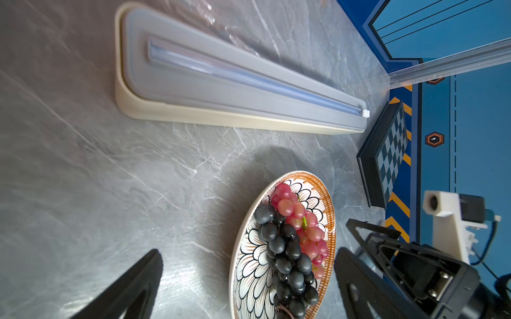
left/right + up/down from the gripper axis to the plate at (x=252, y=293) right 0.3cm and down 14.6cm
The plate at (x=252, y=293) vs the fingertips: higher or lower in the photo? lower
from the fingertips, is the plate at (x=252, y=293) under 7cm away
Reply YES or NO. NO
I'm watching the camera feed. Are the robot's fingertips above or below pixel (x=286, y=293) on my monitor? above
